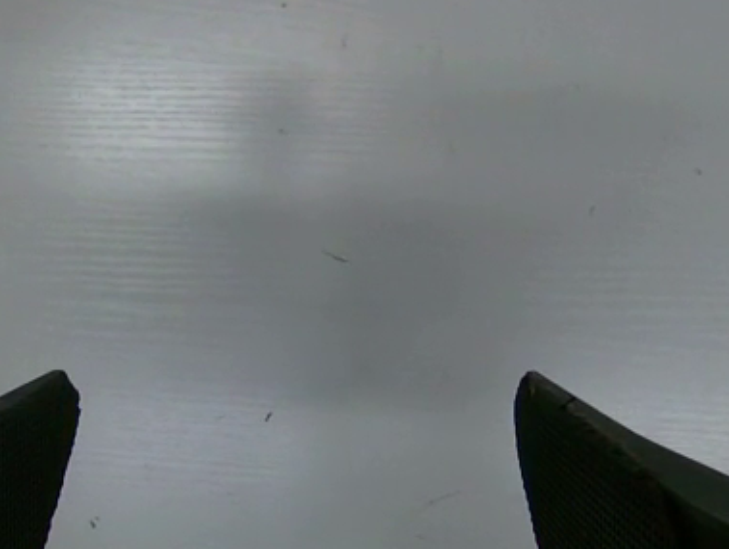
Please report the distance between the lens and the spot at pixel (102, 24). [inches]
11.9 in.

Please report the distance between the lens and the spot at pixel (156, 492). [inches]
13.5 in.

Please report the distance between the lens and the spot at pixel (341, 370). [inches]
13.4 in.

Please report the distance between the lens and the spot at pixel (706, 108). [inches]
13.3 in.

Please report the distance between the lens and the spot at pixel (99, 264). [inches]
12.6 in.

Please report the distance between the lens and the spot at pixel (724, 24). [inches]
13.1 in.

